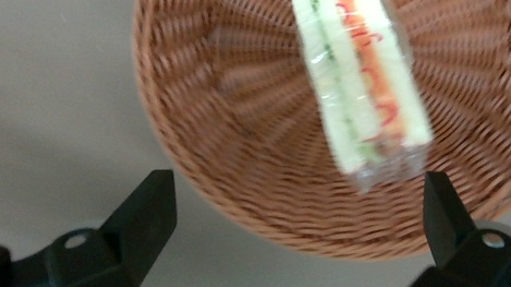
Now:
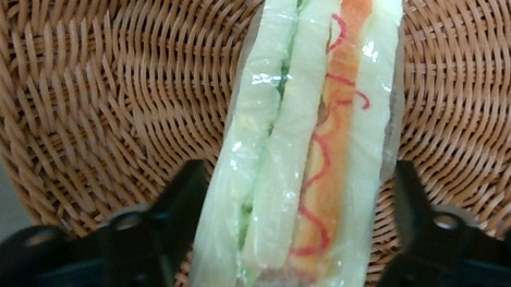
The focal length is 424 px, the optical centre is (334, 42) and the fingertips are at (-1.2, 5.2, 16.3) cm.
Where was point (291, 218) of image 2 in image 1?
[373, 112]
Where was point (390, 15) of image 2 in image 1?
out of view
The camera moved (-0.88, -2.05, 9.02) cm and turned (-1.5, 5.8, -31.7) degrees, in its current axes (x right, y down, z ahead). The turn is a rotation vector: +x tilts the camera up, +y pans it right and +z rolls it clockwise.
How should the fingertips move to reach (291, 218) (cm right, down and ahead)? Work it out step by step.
Match in image 1: (373, 112)
Lens distortion: small
With the camera's turn undone = (373, 112) rotated by (1.5, -5.8, 31.7) degrees = (293, 100)
Disparity in y = 100 − 218 = -118 px
Pixels from centre = 100 − 42 = 58 px
Depth = (focal length × move down − pixels from centre × move ahead) / disparity = (424 × (-2.05) − 58 × 9.02) / (-118) = (-869.2 − 523.16) / (-118) = -1392.36 / (-118) = 11.8 cm
Right of the camera = (x − centre x) × depth / focal length = (291 − 334) × 11.8 / 424 = -1.2 cm
Down from the camera = (y − centre y) × depth / focal length = (218 − 42) × 11.8 / 424 = 4.9 cm
From the fingertips = (right, down, depth) − fingertips = (-1.2, 4.9, 11.8) − (-1.2, 5.2, 16.3) = (0.0, -0.3, -4.5) cm
Between the fingers? maybe
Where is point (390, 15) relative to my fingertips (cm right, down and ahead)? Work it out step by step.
Match in image 1: out of view, so can't triangulate
Depth by eye ≈ 14.7 cm
Right of the camera = (x − centre x) × depth / focal length = (390 − 334) × 14.7 / 424 = 1.9 cm
Down from the camera = (y − centre y) × depth / focal length = (15 − 42) × 14.7 / 424 = -0.9 cm
From the fingertips = (right, down, depth) − fingertips = (1.9, -0.9, 14.7) − (-1.2, 5.2, 16.3) = (3.1, -6.1, -1.6) cm
Between the fingers? no
